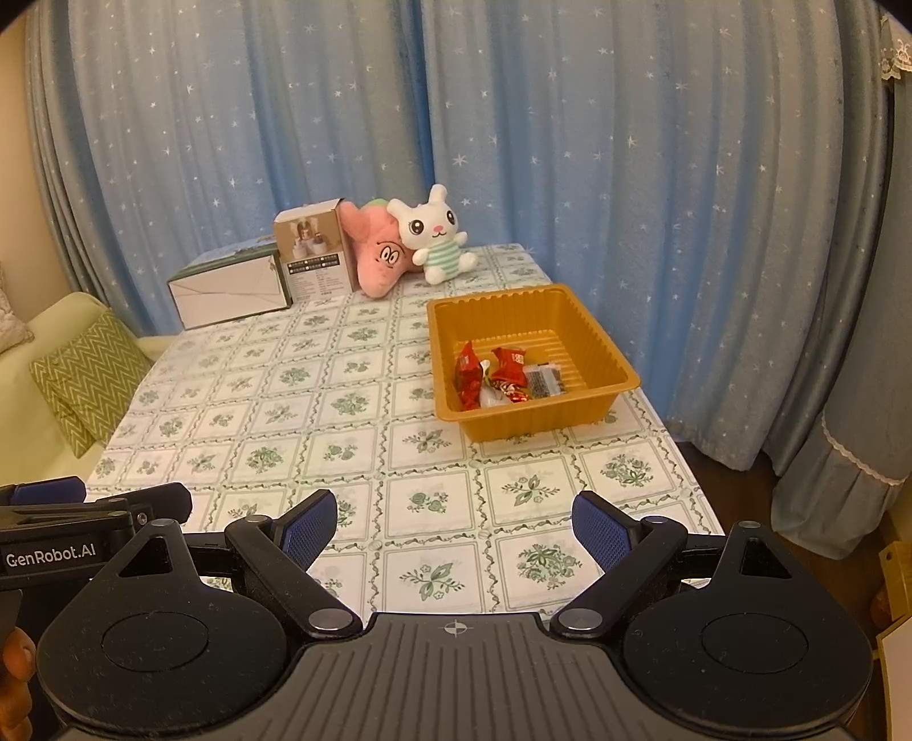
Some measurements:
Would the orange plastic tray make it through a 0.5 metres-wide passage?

yes

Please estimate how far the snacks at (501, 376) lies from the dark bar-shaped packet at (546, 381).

0.060 metres

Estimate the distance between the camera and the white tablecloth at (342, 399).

0.557 metres

